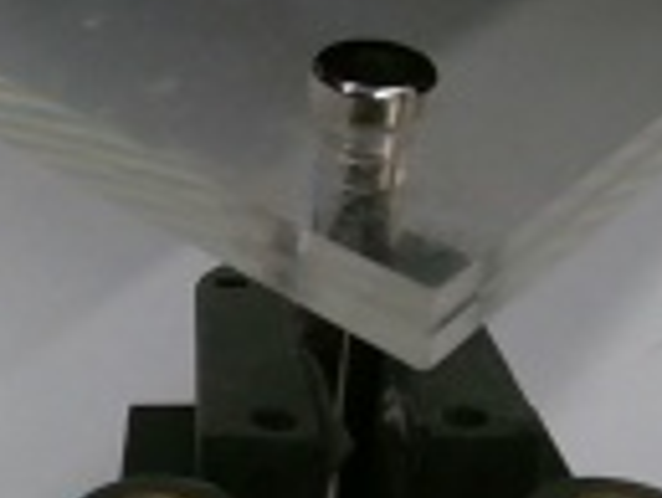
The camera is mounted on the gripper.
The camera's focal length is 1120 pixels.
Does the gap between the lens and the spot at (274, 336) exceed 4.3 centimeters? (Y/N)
Y
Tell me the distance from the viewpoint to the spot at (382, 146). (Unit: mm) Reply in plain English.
Along the camera's viewing axis, the spot at (382, 146) is 89 millimeters out.
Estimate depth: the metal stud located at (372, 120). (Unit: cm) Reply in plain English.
The distance between the lens and the metal stud located at (372, 120) is 8.7 centimeters.
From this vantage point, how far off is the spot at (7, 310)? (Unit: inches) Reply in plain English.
The spot at (7, 310) sits 7.2 inches from the camera.
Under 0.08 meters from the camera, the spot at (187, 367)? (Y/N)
N
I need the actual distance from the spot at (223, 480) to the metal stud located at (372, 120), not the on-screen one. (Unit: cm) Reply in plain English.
A straight line from the spot at (223, 480) to the metal stud located at (372, 120) would be 3.0 centimeters long.
